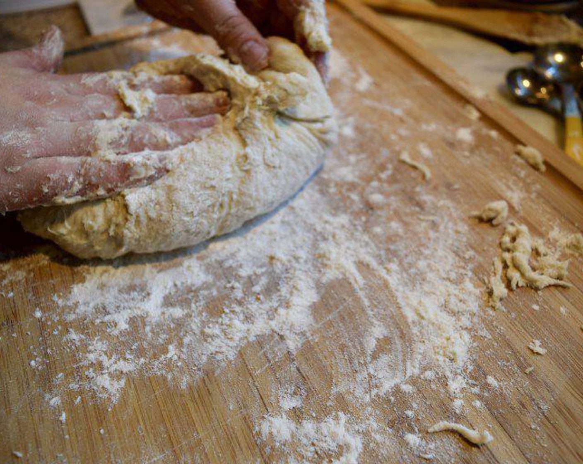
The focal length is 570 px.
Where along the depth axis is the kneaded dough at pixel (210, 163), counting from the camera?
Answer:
Relative to the camera, the kneaded dough at pixel (210, 163) sits at a depth of 0.383 meters.
